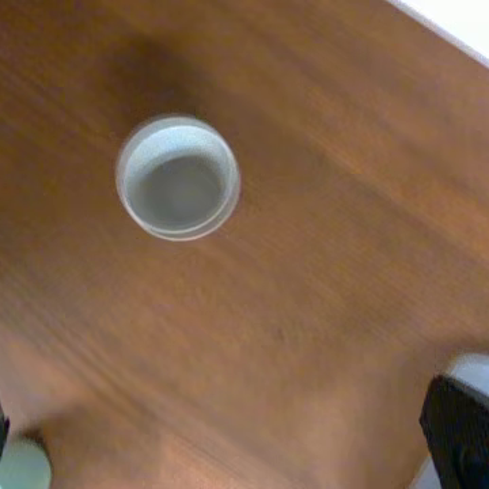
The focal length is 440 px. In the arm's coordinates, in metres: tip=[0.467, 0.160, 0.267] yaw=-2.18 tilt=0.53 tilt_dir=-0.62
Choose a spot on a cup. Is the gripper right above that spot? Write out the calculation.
Cup: at (179, 178)
Going straight down, the gripper lands at: (215, 310)
Error right in the picture ~ -0.030 m
Error up in the picture ~ 0.112 m
Picture right, in the arm's axes = (cos(yaw), sin(yaw)) = (cos(-2.18), sin(-2.18)) = (-0.572, -0.820)
Picture up, in the arm's axes = (-sin(yaw), cos(yaw)) = (0.820, -0.572)
Move = error right * picture right + error up * picture up = -0.030 * (-0.572, -0.820) + 0.112 * (0.820, -0.572) = (0.109, -0.039) m
Goal = tip + move = (0.467, 0.160) + (0.109, -0.039) = (0.576, 0.121) m
Distance to move = sqrt(0.109**2 + (-0.039)**2) = 0.116 m
Lined up (within 0.02 m)? 0.116 >= 0.02, so no
